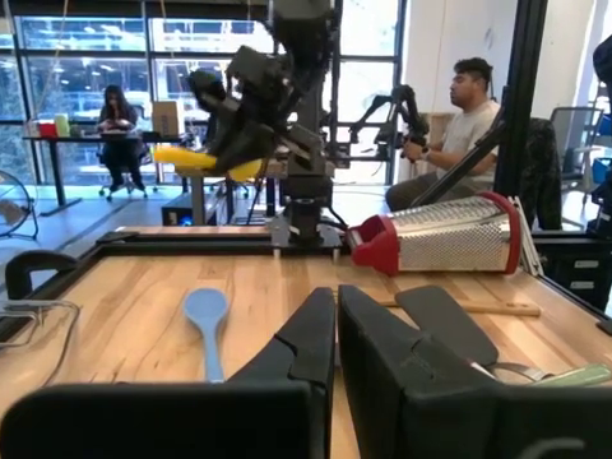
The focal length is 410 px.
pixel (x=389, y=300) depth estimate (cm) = 57.3
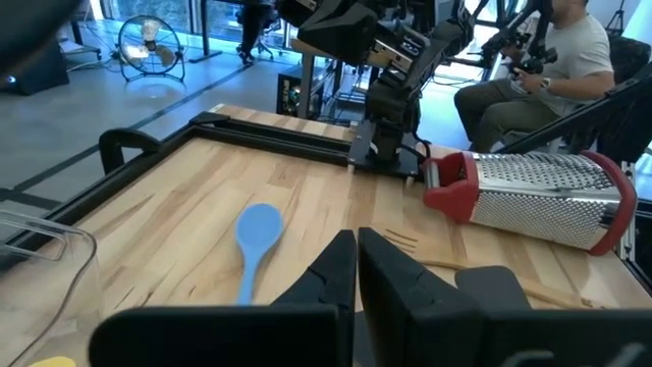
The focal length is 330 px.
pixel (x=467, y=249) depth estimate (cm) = 44.8
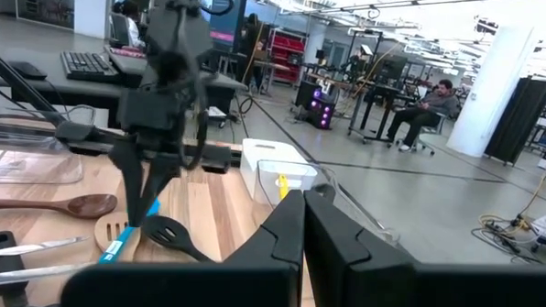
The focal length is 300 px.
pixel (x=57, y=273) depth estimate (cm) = 33.0
